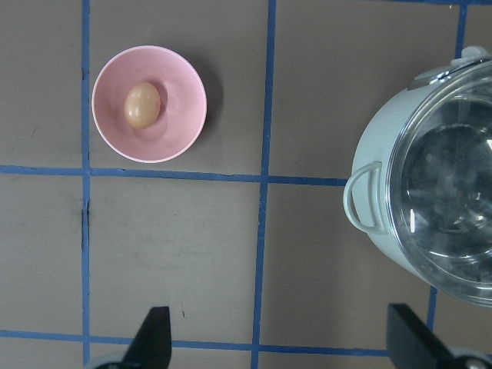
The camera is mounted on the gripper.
Along the camera's viewing axis, the lid at (440, 171) is 42.4 cm out.
Along the camera's viewing axis, the egg at (142, 101) is 43.5 cm out.
To fit around the egg at (142, 101), the fingers should spread 4.4 cm.
distance from the lid at (440, 171) to the egg at (142, 101) is roughly 36.8 cm
